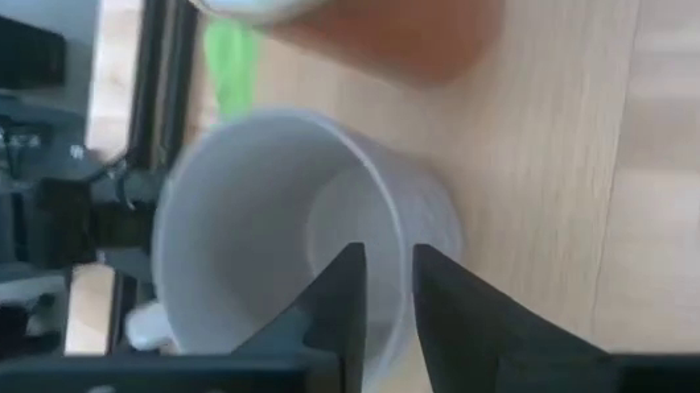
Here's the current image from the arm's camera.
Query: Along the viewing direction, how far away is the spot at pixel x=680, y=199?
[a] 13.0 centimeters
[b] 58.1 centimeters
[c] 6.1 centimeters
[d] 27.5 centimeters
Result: d
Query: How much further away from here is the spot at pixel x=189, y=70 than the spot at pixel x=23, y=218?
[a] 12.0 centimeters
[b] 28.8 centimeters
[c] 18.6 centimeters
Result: a
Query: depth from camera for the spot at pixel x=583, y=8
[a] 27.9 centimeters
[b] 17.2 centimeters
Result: b
